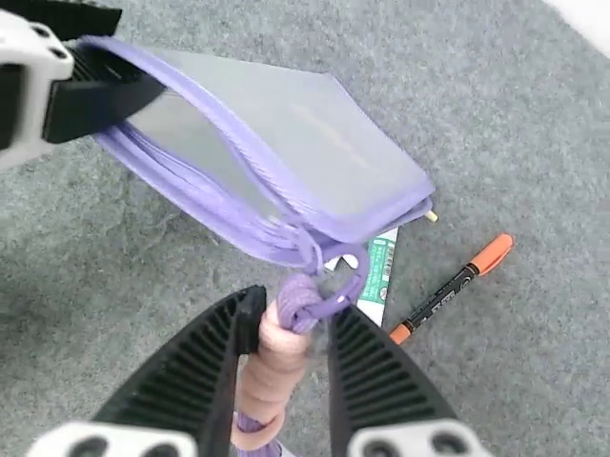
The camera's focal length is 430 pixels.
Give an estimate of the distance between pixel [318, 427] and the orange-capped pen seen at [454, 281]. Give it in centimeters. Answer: 14.8 centimeters
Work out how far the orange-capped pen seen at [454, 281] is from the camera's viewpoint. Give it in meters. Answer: 0.334 meters
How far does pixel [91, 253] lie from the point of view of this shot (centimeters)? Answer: 29.5 centimeters
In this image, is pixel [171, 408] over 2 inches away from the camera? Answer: yes
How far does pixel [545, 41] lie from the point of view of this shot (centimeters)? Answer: 39.5 centimeters
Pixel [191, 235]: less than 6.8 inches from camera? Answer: no
